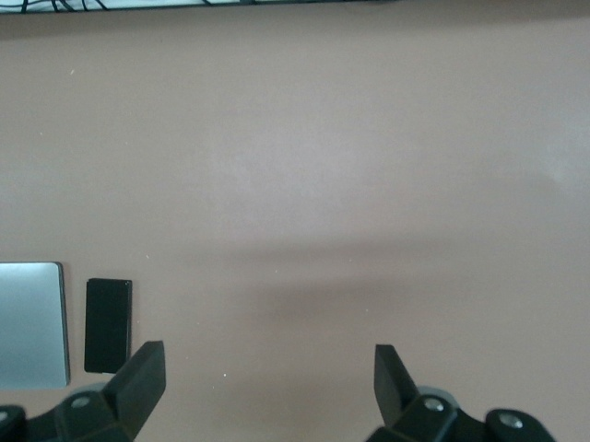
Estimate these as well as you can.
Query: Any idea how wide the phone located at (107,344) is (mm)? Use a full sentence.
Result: For the phone located at (107,344), the width is 74 mm.
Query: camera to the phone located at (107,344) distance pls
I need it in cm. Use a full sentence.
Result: Seen from the camera, the phone located at (107,344) lies at a depth of 58.2 cm.
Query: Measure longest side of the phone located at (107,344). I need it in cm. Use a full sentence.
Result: A ruler laid along the phone located at (107,344) would read about 15.7 cm.
